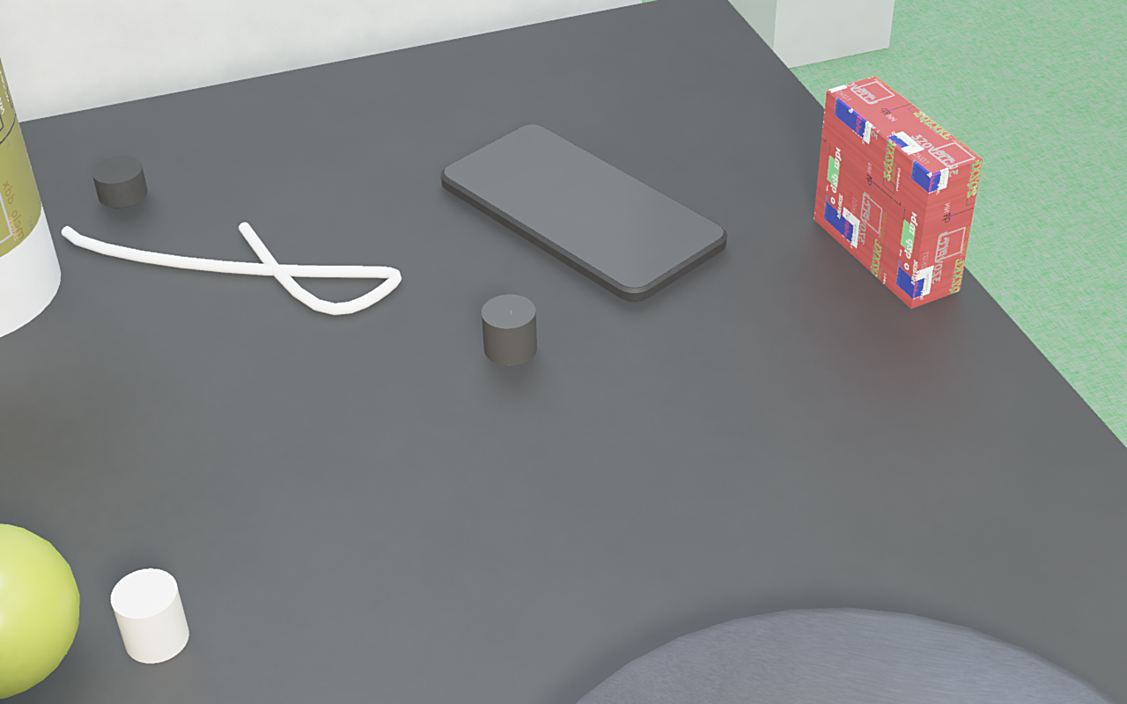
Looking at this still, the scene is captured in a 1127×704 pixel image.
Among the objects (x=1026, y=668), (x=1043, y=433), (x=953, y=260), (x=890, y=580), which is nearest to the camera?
(x=1026, y=668)

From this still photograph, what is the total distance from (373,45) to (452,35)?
5.6 cm

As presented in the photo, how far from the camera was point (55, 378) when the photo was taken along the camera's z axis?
72.1cm

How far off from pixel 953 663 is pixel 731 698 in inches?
3.12

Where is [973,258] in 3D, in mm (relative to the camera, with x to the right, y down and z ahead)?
(562, -129, 2213)

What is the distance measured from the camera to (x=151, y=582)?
1.948 ft

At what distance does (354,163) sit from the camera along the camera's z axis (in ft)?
2.776

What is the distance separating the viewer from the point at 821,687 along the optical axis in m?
0.566

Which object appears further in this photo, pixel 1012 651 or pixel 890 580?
pixel 890 580

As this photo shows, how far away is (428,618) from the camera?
611mm

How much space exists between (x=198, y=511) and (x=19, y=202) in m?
0.177

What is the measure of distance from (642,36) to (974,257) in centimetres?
137.7

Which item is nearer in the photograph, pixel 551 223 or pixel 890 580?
pixel 890 580

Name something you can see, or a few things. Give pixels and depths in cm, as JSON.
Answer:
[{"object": "phone", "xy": [585, 211], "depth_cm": 79.4}, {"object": "cylinder", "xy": [509, 329], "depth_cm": 70.7}]

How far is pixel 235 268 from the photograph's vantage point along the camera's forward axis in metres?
0.773

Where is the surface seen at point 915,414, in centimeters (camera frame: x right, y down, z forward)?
(15.0, 2.7, 69.1)

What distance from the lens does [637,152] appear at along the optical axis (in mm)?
848

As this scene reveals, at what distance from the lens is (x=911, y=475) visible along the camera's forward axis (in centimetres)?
66.3
